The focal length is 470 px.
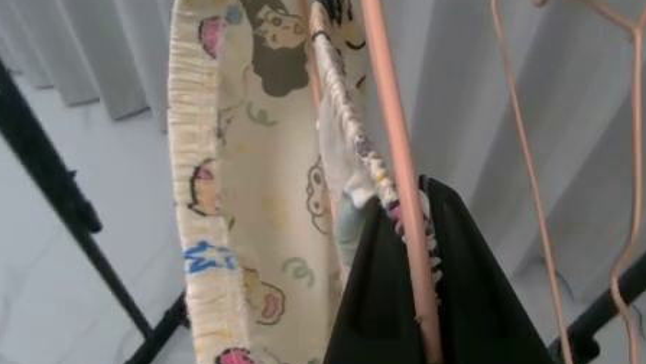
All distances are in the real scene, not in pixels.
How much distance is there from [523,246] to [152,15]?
3.776ft

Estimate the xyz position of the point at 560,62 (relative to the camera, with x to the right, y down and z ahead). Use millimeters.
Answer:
(453, -228, 856)

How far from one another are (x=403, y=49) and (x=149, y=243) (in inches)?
34.22

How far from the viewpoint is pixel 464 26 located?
916 millimetres

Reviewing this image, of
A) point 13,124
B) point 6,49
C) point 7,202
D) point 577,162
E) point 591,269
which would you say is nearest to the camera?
point 13,124

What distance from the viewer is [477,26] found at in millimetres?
908

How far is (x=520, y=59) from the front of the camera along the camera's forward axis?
2.878 feet

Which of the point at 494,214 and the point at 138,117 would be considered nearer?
the point at 494,214

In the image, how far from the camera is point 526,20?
33.24 inches

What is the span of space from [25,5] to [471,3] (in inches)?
49.83

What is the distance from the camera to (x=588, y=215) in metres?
1.097

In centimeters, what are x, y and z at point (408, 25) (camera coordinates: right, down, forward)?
(17.9, -32.3, 96.7)

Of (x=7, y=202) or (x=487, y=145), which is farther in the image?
(x=7, y=202)

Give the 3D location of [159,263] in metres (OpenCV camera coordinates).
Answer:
(-0.437, 0.223, 1.311)

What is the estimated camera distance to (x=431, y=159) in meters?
1.191

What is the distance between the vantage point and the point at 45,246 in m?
1.338

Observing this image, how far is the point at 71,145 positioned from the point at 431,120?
116.4 centimetres

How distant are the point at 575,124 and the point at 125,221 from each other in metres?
1.208

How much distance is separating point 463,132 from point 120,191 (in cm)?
102.0

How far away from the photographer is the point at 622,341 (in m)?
1.156

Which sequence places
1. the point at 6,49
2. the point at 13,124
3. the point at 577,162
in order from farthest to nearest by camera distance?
the point at 6,49 > the point at 577,162 > the point at 13,124

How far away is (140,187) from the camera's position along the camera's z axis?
1487 millimetres

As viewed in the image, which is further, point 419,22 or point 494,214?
point 494,214
